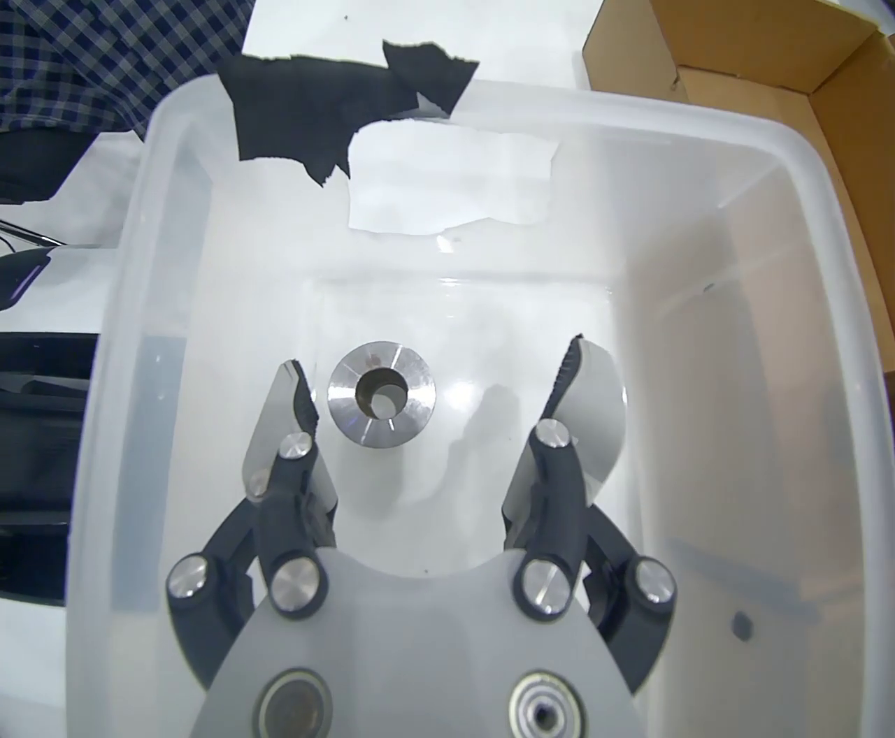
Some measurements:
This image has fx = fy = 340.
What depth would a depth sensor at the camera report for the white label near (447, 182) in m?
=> 0.117 meters
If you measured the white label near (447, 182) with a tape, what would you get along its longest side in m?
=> 0.069 meters
